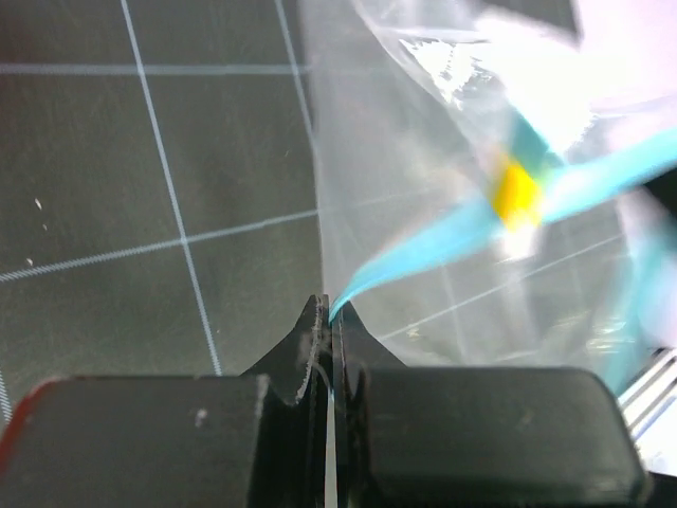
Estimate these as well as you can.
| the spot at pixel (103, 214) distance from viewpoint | 235 millimeters |
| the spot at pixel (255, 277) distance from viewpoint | 280 millimeters |
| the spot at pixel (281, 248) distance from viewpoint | 292 millimeters |
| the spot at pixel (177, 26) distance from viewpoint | 266 millimeters |
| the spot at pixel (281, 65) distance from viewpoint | 304 millimeters |
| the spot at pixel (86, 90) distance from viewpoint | 235 millimeters |
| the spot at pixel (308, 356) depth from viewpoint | 89 millimeters |
